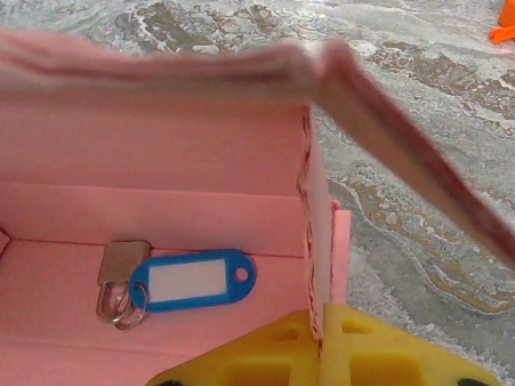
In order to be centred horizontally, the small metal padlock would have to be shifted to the right.
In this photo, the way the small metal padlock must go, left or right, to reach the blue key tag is right.
